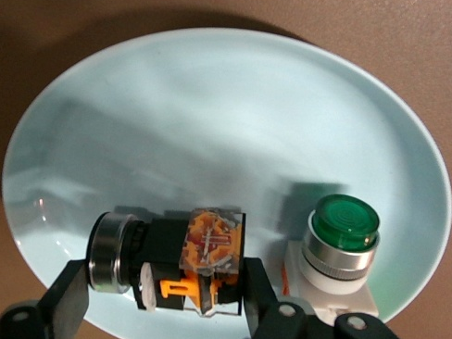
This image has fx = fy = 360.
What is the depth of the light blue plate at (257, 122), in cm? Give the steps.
Actual size ≈ 16.3 cm
Opposite edges: (10, 144), (449, 189)
Size in the image = √((449 - 10)² + (189 - 144)²) = 441 px
Distance = focal length × actual size / size in the image = 360 × 16.3 / 441 = 13.3 cm
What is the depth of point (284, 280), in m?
0.17
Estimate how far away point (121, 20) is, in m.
0.13
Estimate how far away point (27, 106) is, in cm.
14.9
